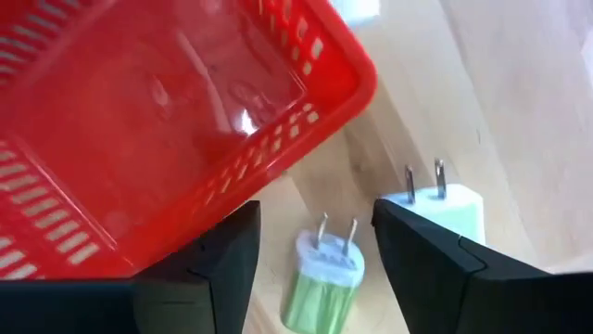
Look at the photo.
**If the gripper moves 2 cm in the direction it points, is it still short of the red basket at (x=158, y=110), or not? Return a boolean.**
true

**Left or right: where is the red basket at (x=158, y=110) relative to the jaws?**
left

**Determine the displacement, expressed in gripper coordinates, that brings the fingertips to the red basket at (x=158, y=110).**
left: 7.4 cm, up: 3.1 cm, forward: 4.4 cm

